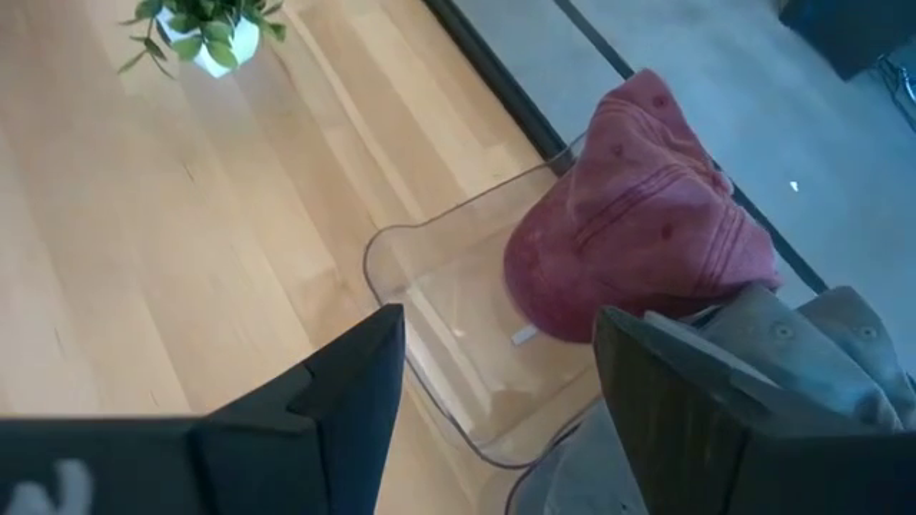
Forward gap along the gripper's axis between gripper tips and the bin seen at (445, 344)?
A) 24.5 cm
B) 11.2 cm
A) 24.5 cm
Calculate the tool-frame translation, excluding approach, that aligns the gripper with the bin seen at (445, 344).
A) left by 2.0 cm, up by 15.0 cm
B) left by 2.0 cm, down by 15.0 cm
B) left by 2.0 cm, down by 15.0 cm
